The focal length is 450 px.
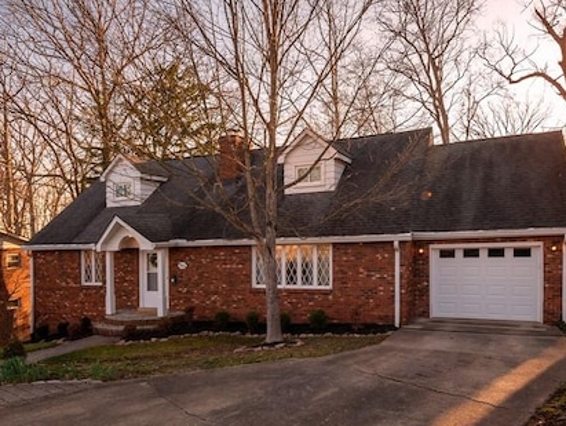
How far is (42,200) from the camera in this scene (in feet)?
93.0

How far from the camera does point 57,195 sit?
2691 cm

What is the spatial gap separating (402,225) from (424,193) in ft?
6.27

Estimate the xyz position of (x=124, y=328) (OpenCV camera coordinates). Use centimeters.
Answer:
(-494, 368, 1454)

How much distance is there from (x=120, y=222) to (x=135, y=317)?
3.20 m

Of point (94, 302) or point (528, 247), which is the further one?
point (94, 302)

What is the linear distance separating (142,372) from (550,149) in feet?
42.3

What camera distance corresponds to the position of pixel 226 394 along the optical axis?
682 centimetres

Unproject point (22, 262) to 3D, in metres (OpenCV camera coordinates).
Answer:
(-12.56, 2.46, 23.12)

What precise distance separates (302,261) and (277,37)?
6490mm

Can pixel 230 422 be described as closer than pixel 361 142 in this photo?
Yes

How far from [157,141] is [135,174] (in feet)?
19.6

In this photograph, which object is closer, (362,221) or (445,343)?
(445,343)

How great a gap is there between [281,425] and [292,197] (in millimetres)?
10517

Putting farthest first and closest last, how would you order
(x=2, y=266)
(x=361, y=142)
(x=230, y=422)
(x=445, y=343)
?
(x=2, y=266) > (x=361, y=142) > (x=445, y=343) > (x=230, y=422)

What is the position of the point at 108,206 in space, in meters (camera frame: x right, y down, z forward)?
(-7.05, -0.25, 19.11)

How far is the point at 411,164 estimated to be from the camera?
14.9m

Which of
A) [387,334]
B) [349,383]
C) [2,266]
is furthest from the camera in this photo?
[2,266]

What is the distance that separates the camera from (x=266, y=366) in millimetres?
8471

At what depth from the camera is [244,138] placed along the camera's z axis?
10.8 m

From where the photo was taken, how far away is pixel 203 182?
10.9 metres

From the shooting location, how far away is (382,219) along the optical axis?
1282 centimetres

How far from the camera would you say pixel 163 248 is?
15.8 m
